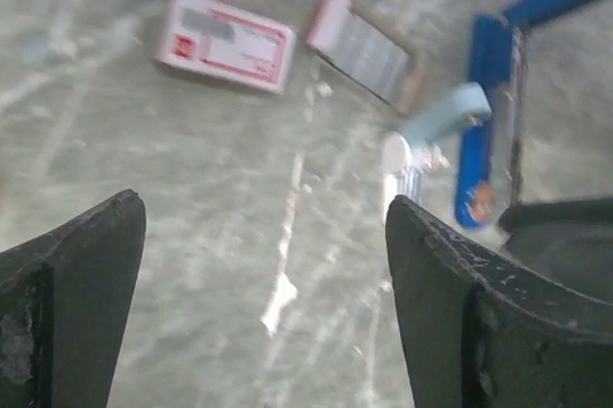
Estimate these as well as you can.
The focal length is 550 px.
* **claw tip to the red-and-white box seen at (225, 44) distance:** 15 centimetres.
